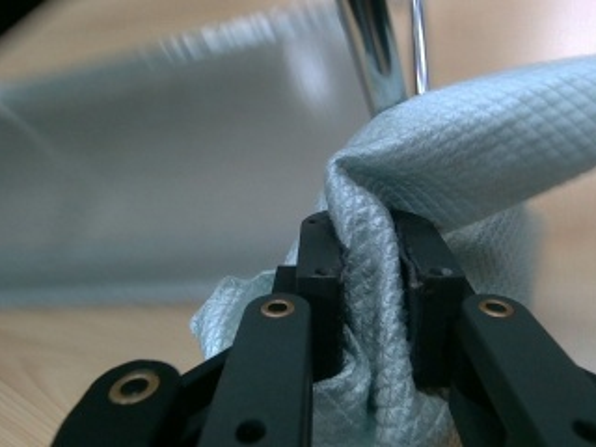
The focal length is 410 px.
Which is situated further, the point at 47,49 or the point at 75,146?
the point at 47,49

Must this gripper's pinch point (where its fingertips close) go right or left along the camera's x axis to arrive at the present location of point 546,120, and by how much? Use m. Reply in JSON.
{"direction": "right", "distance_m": 0.038}

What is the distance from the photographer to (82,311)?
0.769ft

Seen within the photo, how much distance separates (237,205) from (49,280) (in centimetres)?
12.7

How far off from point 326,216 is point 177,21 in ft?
1.435

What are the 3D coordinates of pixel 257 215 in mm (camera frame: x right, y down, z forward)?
(-22, -5, 232)

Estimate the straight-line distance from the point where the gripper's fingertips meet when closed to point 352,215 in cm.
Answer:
2.4

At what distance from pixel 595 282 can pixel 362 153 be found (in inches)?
4.72

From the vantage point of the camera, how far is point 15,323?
0.248 metres

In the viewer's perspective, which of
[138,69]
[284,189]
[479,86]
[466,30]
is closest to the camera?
[479,86]

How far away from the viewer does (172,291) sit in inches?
8.66

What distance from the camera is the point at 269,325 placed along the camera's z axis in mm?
67

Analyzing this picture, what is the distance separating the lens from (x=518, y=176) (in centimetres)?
9.1

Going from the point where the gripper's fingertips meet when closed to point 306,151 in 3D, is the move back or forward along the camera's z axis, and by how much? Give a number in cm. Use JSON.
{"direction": "forward", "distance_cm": 13.9}

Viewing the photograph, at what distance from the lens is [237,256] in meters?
0.219

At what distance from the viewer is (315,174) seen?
0.773ft

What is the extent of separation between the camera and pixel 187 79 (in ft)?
1.187

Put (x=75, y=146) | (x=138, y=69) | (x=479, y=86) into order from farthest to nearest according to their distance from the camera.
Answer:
(x=138, y=69)
(x=75, y=146)
(x=479, y=86)

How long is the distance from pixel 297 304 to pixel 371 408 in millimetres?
28

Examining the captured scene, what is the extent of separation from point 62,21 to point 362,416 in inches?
27.48

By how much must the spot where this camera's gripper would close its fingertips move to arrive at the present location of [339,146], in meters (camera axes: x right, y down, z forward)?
(0.008, -0.053, 0.132)

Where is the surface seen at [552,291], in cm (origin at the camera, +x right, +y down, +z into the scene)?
(10.0, 2.7, 15.1)

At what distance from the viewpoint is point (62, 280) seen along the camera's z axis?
0.257m

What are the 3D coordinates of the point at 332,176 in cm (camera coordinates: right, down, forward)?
(0.8, -1.1, 9.6)

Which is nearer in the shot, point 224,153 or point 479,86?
point 479,86

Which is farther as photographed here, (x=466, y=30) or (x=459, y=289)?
(x=466, y=30)
